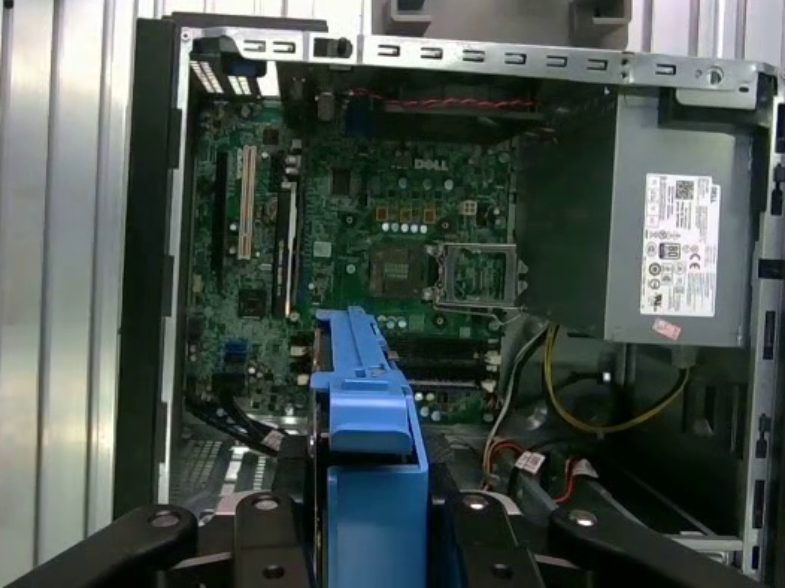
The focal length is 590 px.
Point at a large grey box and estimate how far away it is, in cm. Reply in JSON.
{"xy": [582, 184], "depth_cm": 36.1}
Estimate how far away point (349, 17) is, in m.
0.48
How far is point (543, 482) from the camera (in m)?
0.41
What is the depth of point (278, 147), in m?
0.46
